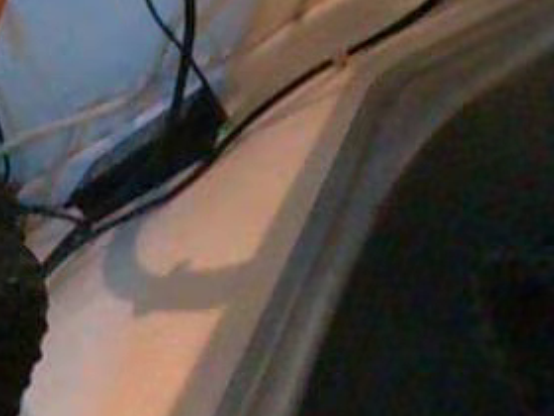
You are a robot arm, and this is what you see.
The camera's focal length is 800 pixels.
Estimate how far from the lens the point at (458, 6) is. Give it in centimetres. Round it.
45
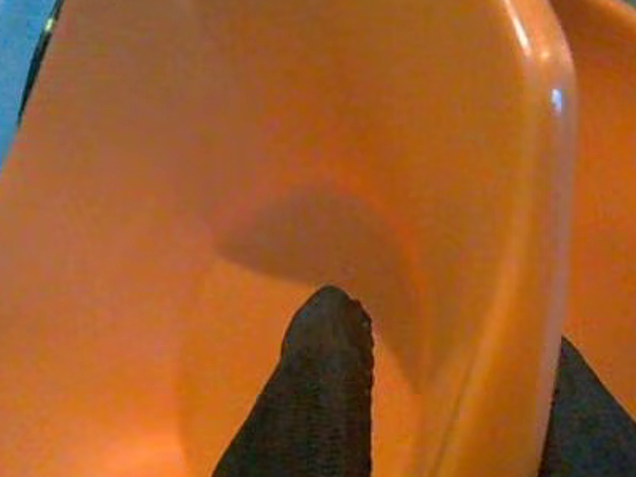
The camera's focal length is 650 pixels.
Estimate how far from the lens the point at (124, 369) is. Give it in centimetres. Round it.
19
